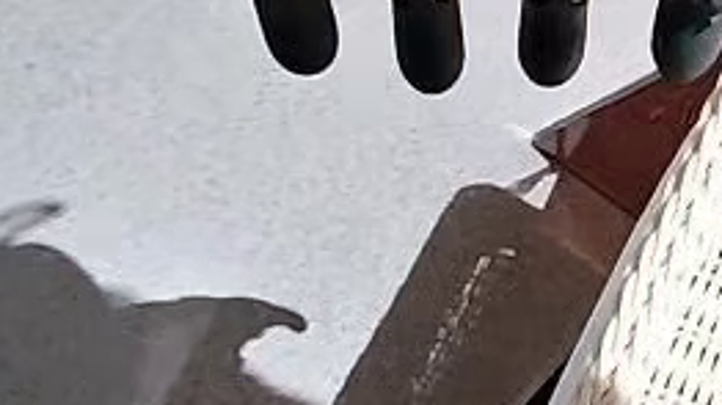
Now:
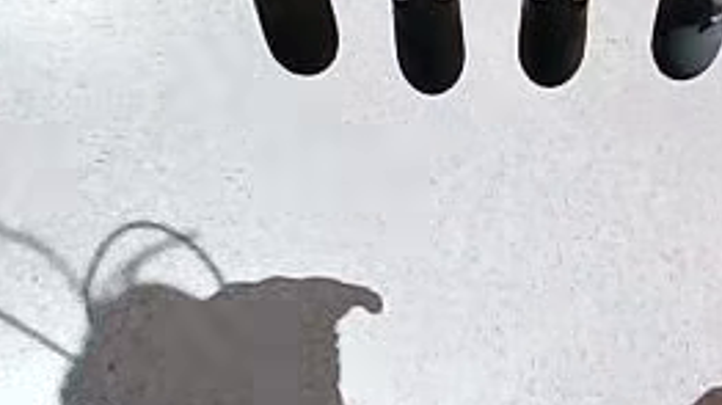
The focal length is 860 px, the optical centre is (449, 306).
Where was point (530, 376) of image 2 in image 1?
[264, 217]
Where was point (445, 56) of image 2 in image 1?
on the gripper
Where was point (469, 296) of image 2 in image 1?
[175, 151]
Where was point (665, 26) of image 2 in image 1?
on the gripper
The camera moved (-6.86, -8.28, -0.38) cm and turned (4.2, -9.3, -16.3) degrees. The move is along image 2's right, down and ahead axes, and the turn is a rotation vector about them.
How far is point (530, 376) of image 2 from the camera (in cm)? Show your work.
In image 1: (264, 217)
Lens distortion: small
Without the rotation = (264, 217) rotated by (-4.2, 9.3, 16.3) degrees = (428, 253)
Shift in y = 253 - 376 = -123 px
Pixels from centre = 253 - 306 = -53 px
Depth = (focal length * move down - pixels from centre * move ahead) / shift = (860 * (-8.28) - (-53) * (-0.38)) / (-123) = (-7120.8 - 20.14) / (-123) = -7140.94 / (-123) = 58.1 cm
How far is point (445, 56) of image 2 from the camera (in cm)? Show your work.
In image 1: it moves with the camera, so can't triangulate
Depth by eye ~ 18.6 cm
